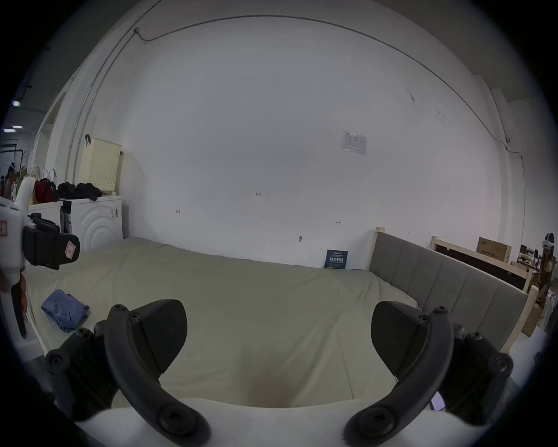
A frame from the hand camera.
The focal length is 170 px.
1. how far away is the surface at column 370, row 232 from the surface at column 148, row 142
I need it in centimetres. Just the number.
209.8
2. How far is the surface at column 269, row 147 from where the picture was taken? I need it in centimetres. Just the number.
112.1
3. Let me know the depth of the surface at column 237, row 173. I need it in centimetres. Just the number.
114.3
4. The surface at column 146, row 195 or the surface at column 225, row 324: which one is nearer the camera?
surface at column 225, row 324
